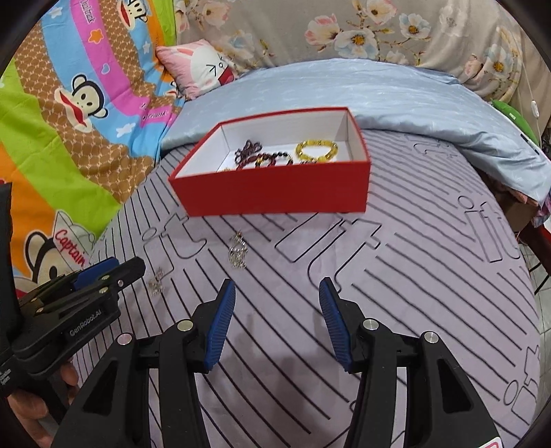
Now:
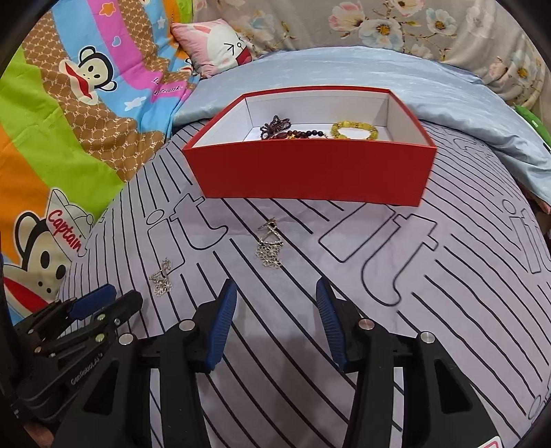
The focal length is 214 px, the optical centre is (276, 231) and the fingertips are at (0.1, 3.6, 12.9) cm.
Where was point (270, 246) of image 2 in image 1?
[237, 253]
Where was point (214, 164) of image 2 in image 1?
[196, 190]
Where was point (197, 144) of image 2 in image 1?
[180, 174]
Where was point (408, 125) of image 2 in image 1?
[357, 142]
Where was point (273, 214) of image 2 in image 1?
[241, 227]
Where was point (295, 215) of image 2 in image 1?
[258, 227]
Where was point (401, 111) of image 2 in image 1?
[354, 128]
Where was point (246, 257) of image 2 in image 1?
[220, 263]
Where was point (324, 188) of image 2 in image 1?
[283, 204]
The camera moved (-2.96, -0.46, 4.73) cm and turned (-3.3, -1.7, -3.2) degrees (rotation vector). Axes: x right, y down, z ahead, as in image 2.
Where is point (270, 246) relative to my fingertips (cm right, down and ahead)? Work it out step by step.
Match in image 1: (237, 253)
Lens distortion: small
Without the rotation = (237, 253) rotated by (3.3, 1.7, 3.2) degrees = (243, 239)
Parallax in x = 243 - 270 = -27 px
Pixels from centre = 243 - 276 = -33 px
Depth = (focal length * move right - pixels from centre * move ahead) / parallax = (214 * (-2.96) - (-33) * 4.73) / (-27) = (-633.44 - (-156.09)) / (-27) = -477.35 / (-27) = 17.7 cm
Right of the camera = (x - centre x) * depth / focal length = (270 - 276) * 17.7 / 214 = -0.5 cm
Down from the camera = (y - centre y) * depth / focal length = (246 - 231) * 17.7 / 214 = 1.2 cm
From the fingertips = (right, down, depth) - fingertips = (-0.5, 1.2, 17.7) - (0.1, 3.6, 12.9) = (-0.6, -2.4, 4.8) cm
Between the fingers? no
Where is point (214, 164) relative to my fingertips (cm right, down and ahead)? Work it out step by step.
Match in image 1: (196, 190)
Lens distortion: too large to triangulate
Depth by eye ~ 18.8 cm
Right of the camera ~ -5.8 cm
Down from the camera ~ -6.4 cm
From the fingertips = (right, down, depth) - fingertips = (-5.8, -6.4, 18.8) - (0.1, 3.6, 12.9) = (-5.9, -10.0, 5.9) cm
Between the fingers? no
